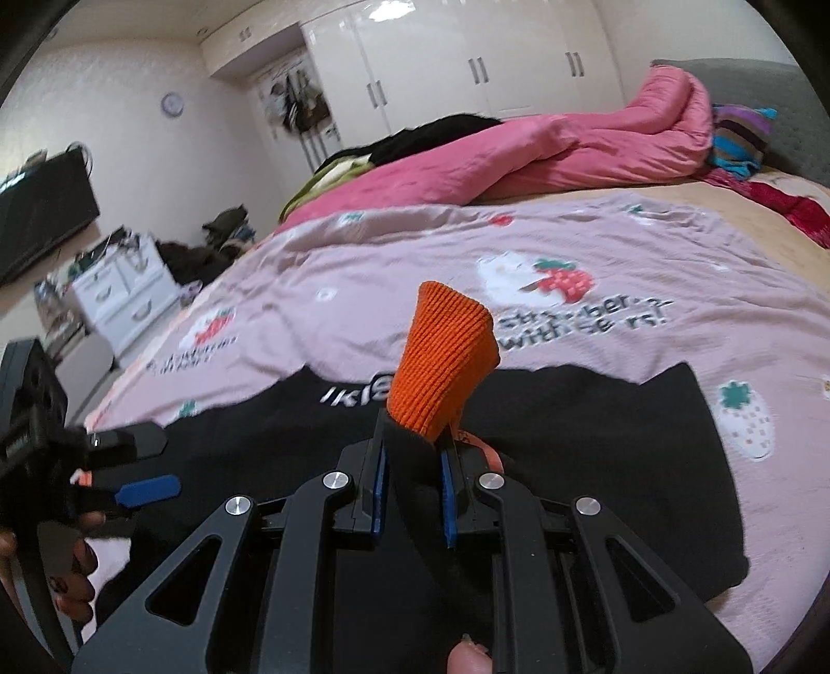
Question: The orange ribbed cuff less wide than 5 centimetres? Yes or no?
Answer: Yes.

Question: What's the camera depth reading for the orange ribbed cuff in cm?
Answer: 10.3

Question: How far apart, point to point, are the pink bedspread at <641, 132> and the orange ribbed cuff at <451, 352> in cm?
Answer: 123.3

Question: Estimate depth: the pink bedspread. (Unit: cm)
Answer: 71.0

